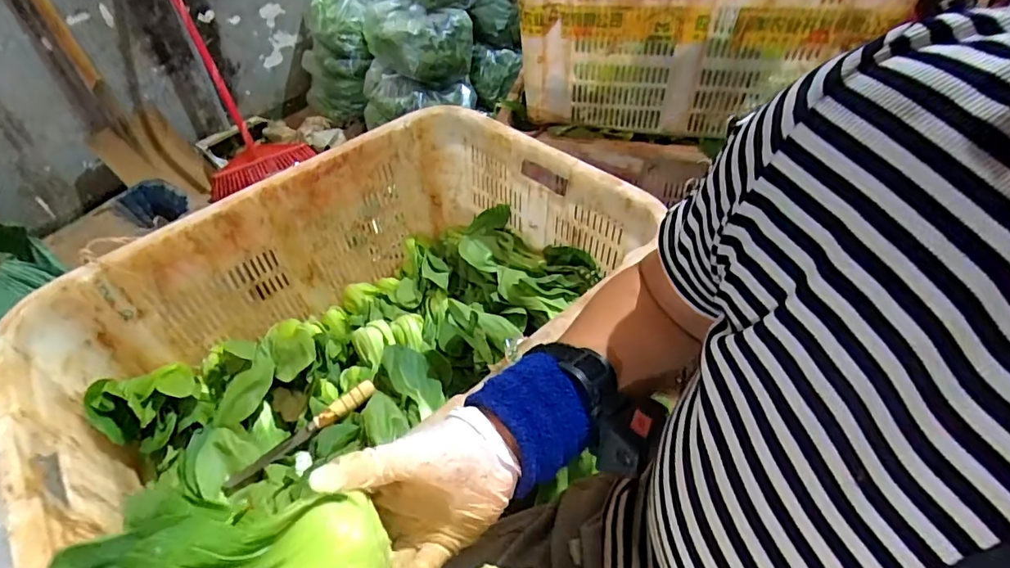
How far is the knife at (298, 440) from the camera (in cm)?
62.1
